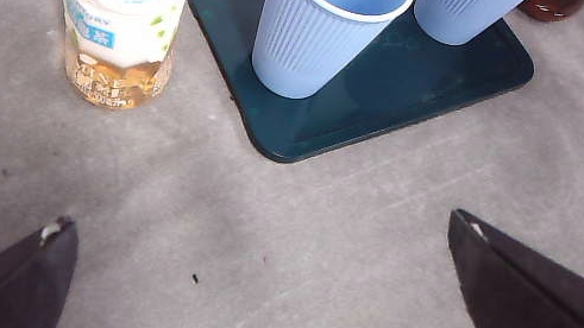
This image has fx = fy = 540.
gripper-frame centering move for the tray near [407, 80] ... 11.0 cm to the right, then 6.3 cm down
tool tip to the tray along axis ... 29.5 cm
